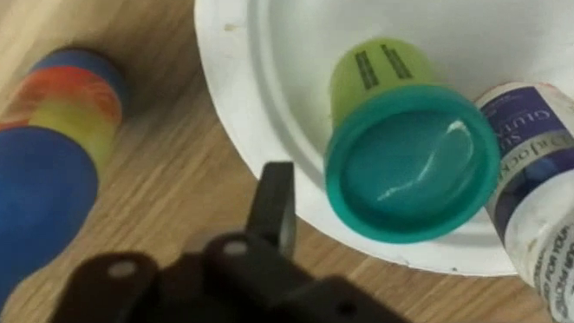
Keeping the blue bottle where it is, which way must the teal lid be moved to reach it, right or left?
Answer: left
Hey, can you tell me if the teal lid is wider than 2 cm? Yes or no?
Answer: yes
